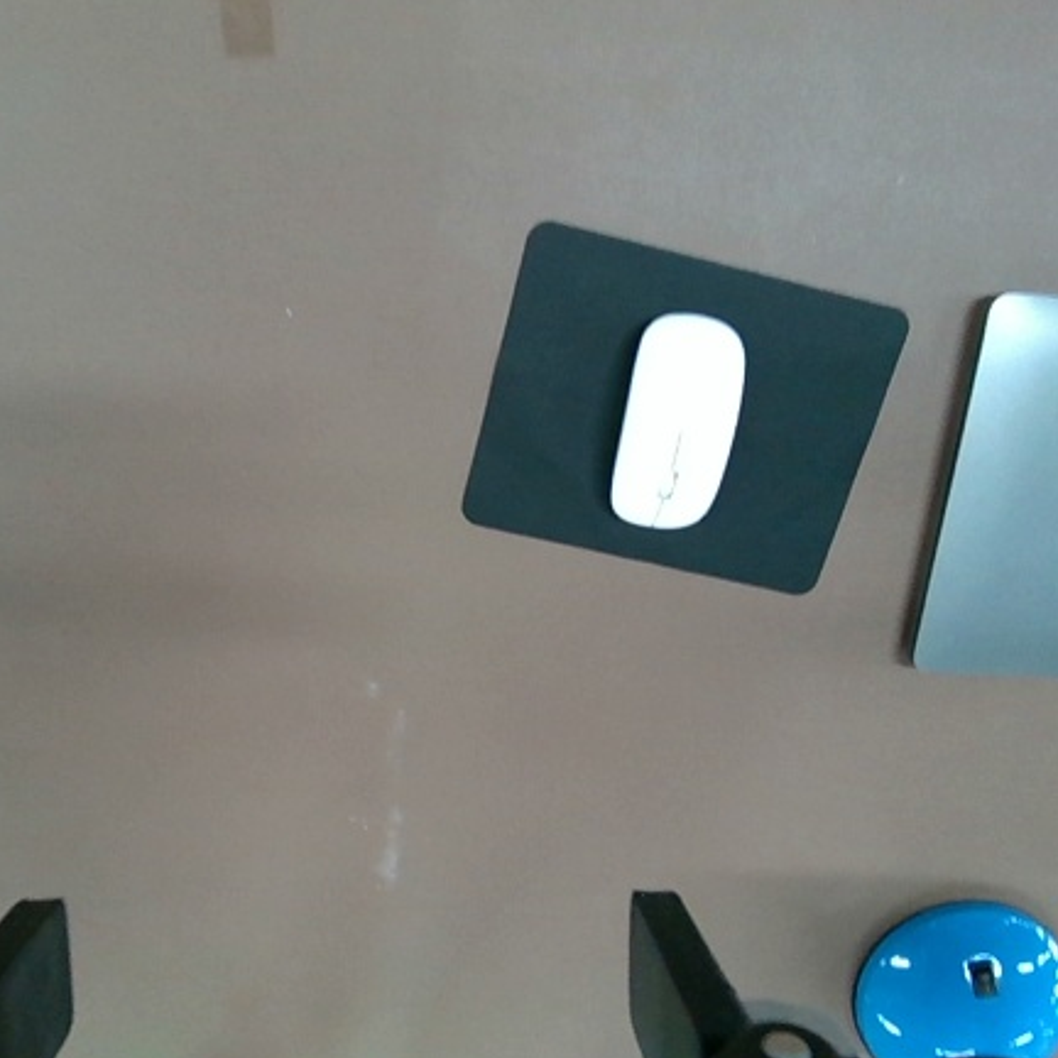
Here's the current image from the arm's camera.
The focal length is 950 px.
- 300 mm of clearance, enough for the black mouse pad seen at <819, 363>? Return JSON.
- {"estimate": true}
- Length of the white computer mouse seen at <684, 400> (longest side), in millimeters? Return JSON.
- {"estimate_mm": 112}
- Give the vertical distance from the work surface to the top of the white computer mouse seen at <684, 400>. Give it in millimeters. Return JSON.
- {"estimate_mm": 21}
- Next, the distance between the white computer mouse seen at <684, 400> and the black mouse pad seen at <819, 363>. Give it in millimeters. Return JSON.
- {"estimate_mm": 82}
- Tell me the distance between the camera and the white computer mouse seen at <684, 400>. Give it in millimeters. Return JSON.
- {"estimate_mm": 486}
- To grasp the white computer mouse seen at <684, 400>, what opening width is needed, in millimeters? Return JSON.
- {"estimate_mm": 59}
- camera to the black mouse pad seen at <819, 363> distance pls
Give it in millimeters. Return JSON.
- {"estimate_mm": 502}
